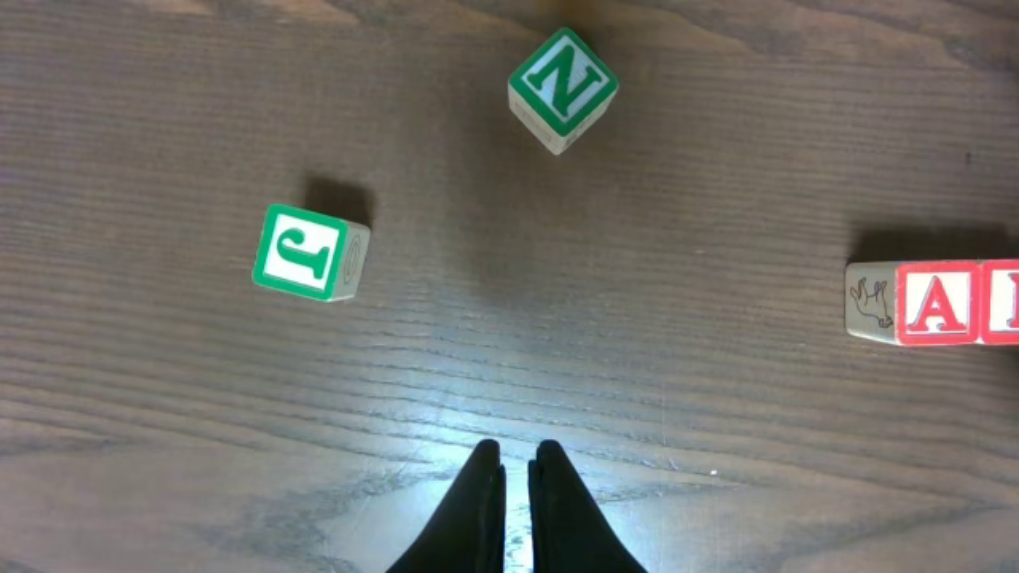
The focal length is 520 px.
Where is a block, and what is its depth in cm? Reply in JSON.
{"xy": [564, 86], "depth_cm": 18.2}
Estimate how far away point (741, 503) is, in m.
0.22
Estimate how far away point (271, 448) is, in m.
0.22
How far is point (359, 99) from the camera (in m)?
0.21
